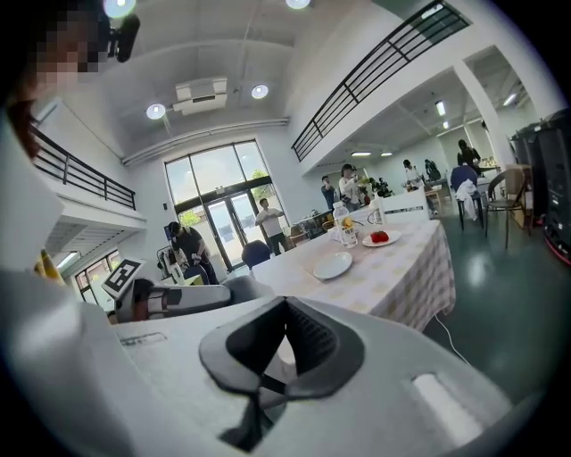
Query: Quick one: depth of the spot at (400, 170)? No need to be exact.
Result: Around 385 centimeters
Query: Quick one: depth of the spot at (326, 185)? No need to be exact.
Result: Around 353 centimeters
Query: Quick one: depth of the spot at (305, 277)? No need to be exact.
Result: Around 43 centimeters
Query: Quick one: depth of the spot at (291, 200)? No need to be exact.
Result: Around 466 centimeters
